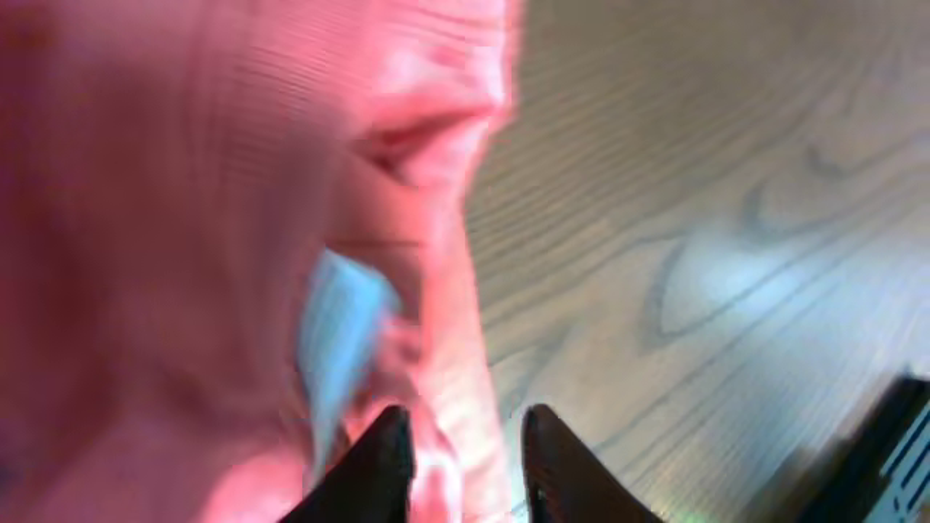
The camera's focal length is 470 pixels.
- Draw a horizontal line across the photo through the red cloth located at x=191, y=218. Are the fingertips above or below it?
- In the photo, the fingertips are below the red cloth located at x=191, y=218.
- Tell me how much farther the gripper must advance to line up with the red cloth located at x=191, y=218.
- Roughly 0.064 meters.
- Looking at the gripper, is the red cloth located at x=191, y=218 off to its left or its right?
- Left, I think.
